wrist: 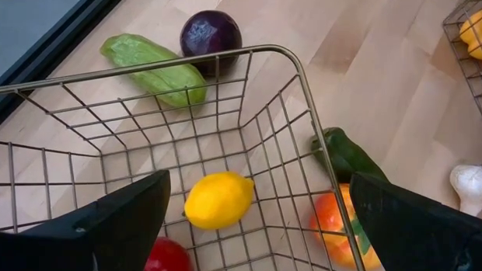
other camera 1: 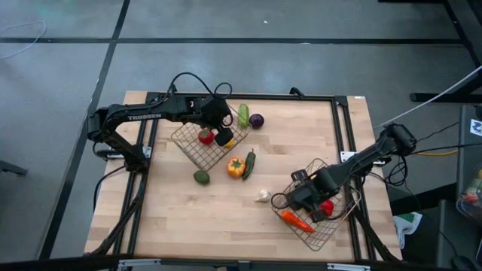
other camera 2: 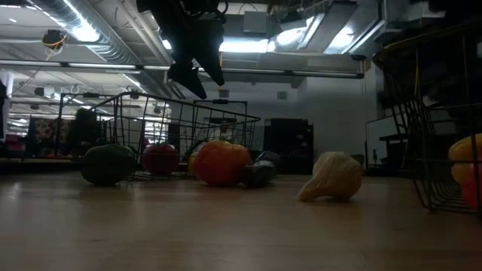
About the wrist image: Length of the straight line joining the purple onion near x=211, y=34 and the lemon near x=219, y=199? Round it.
7 inches

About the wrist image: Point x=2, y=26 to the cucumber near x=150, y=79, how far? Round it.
8 inches

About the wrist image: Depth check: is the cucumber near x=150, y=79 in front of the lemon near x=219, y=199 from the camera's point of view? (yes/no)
no

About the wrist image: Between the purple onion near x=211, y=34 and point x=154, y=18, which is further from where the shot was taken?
point x=154, y=18

